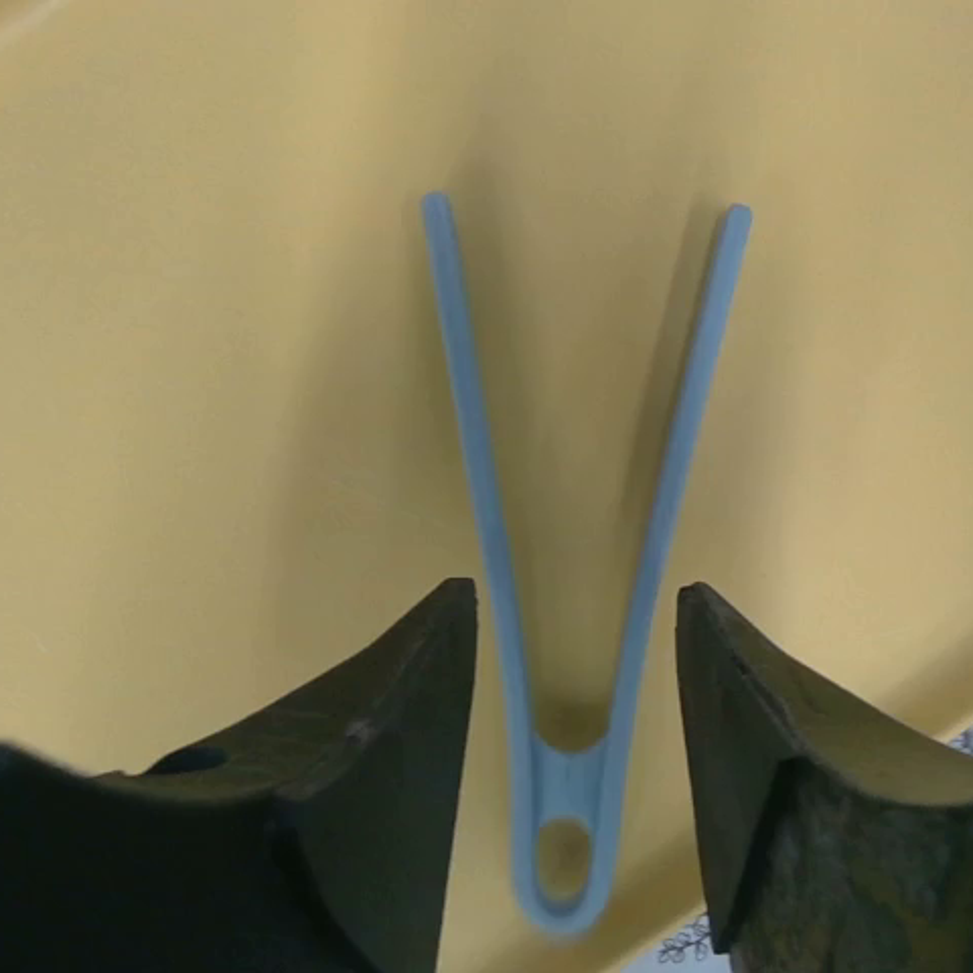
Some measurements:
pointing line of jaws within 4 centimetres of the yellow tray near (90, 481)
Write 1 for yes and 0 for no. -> 0
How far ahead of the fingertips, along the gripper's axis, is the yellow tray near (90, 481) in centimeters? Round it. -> 3
